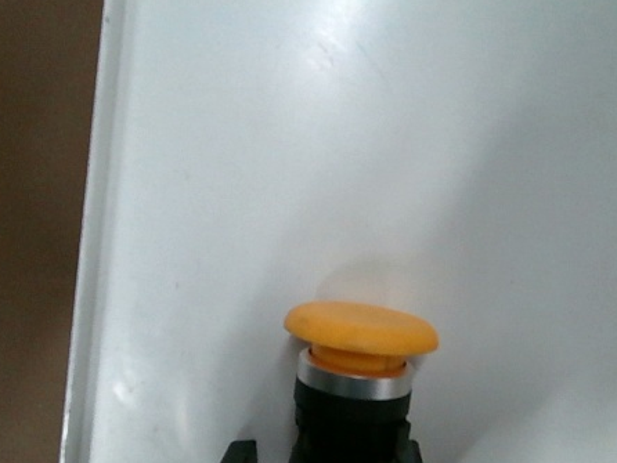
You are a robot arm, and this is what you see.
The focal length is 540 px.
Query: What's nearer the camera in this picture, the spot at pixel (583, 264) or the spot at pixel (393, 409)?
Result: The spot at pixel (393, 409).
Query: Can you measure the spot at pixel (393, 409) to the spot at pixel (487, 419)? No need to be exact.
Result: 45 millimeters.
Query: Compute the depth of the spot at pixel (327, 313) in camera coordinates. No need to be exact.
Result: 142 millimeters.
